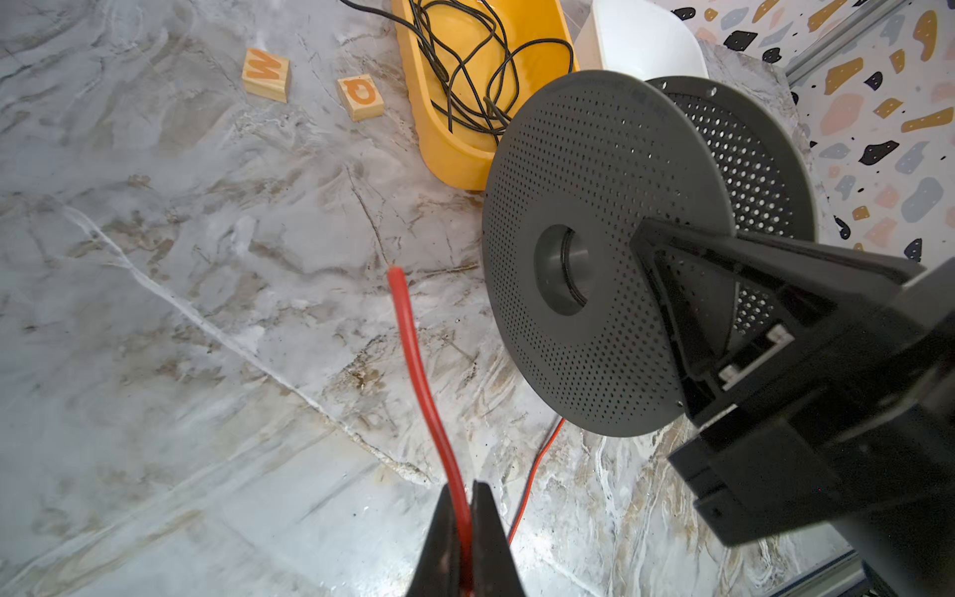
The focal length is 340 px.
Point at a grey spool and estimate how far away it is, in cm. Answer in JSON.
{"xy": [595, 207], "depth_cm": 17.5}
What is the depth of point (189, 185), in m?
0.243
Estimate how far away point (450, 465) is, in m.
0.077
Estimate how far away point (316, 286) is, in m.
0.258
